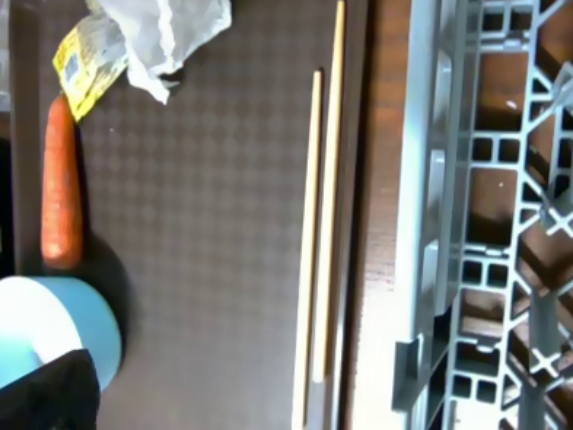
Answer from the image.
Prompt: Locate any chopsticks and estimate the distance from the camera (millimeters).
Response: (328, 232), 299 millimeters

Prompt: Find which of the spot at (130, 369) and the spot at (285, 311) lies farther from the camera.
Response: The spot at (130, 369), I'd say.

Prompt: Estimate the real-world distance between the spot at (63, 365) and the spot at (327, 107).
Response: ~231 millimeters

